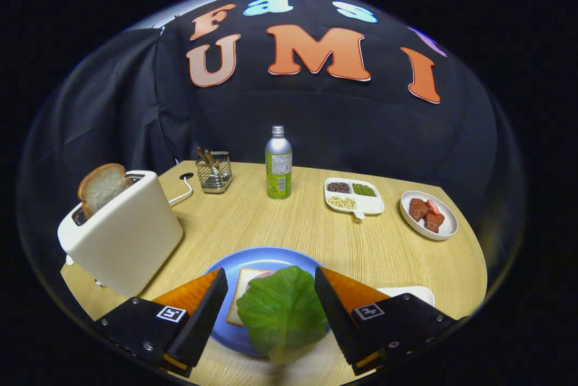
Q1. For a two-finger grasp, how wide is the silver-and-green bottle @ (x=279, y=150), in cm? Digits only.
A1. 6.1

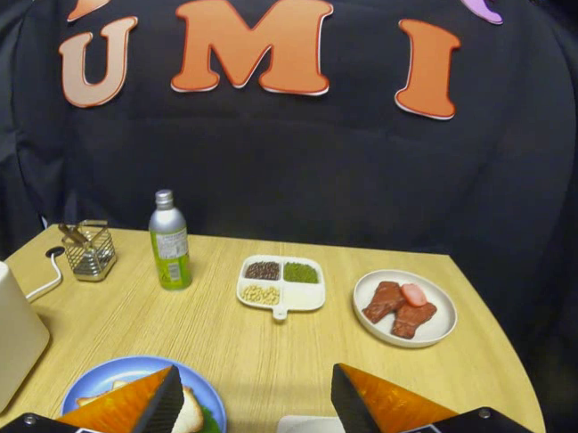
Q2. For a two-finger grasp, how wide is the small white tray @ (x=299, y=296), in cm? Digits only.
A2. 16.1

